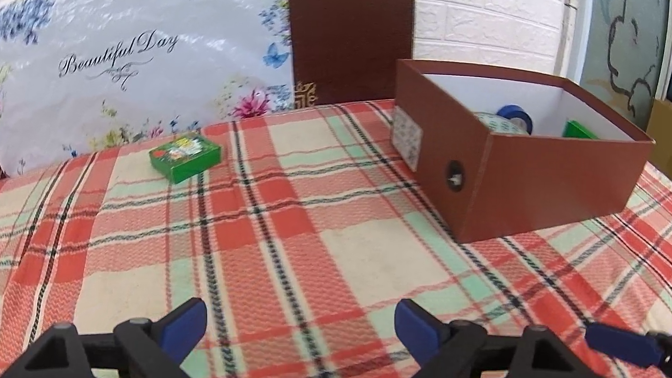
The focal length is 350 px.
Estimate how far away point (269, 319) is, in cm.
21.8
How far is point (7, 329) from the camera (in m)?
0.20
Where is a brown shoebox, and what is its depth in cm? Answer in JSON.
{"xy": [520, 164], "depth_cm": 22.1}
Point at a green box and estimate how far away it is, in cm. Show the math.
Position in the image: (186, 156)
Edges: (156, 170), (214, 142)
Span in the image = √((214 − 156)² + (170 − 142)²) = 64 px
Real span ≈ 7.0 cm
Depth = focal length × real span ÷ span in the image = 350 × 7.0 ÷ 64 = 38.3 cm
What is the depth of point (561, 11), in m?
0.54
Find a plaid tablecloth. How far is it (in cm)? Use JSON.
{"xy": [263, 239], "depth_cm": 27.7}
